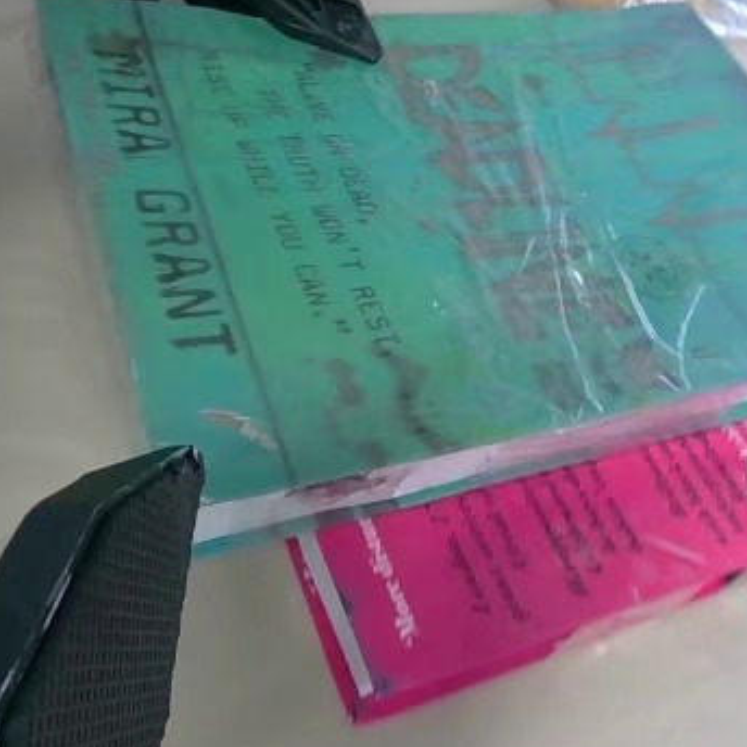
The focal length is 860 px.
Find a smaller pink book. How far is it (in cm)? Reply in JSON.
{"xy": [437, 598], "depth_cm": 21.1}
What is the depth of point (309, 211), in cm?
22.1
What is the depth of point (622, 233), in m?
0.25
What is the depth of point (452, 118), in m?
0.26
